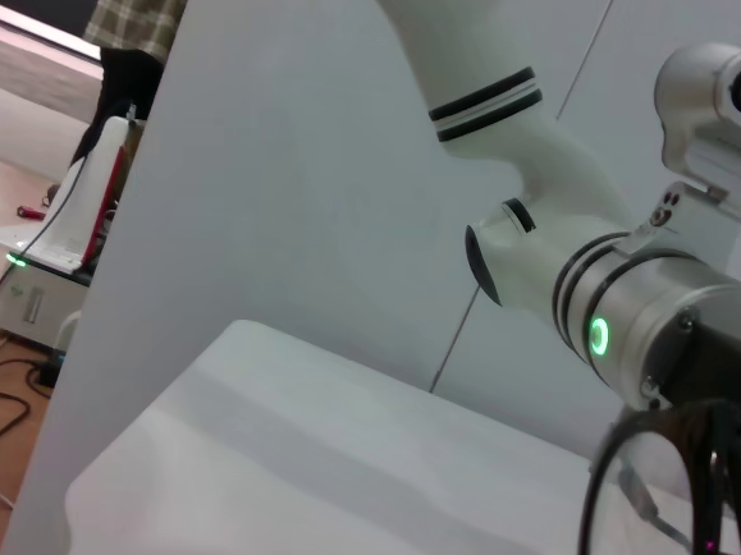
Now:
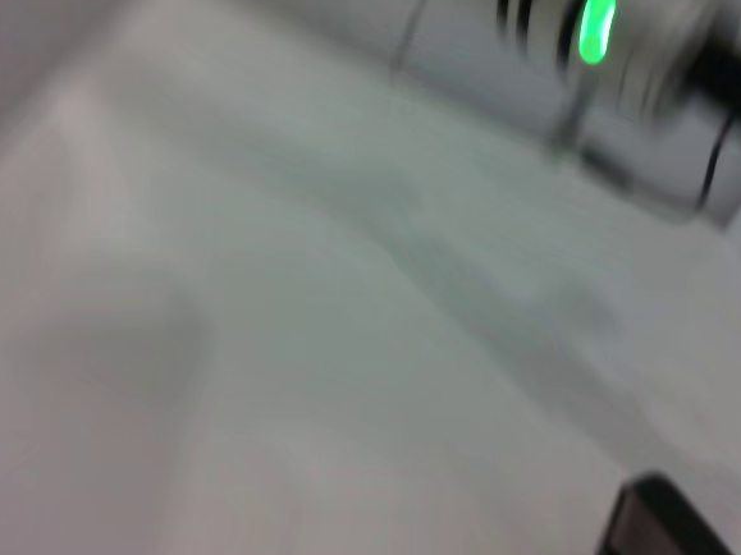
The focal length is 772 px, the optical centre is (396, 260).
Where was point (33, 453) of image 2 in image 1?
out of view
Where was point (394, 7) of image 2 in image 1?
[438, 345]
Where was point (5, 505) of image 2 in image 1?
out of view
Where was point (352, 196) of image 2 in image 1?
[414, 517]
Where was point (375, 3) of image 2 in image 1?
[421, 343]
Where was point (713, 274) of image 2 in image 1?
out of view
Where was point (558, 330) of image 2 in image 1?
out of view
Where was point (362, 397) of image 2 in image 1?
out of view
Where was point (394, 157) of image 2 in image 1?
[449, 480]
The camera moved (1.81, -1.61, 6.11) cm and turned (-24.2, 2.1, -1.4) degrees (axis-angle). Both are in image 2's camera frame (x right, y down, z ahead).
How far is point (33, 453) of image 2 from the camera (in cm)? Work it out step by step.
Same point in image 1: out of view, so can't triangulate
Depth ≈ 26.9 cm
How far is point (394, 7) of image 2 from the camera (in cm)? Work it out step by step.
Same point in image 1: (438, 345)
Lens distortion: small
With the camera's turn undone = (438, 345) rotated by (24.2, -2.1, 1.4) degrees = (412, 11)
Shift in x = 412 - 394 = 18 px
Pixels from centre = 412 - 396 = 16 px
Depth = (focal length · move right - pixels from centre · move ahead) / shift = (772 · 1.81 - 16 · 6.11) / 18 = (1397.32 - 97.76) / 18 = 1299.56 / 18 = 72.2 cm
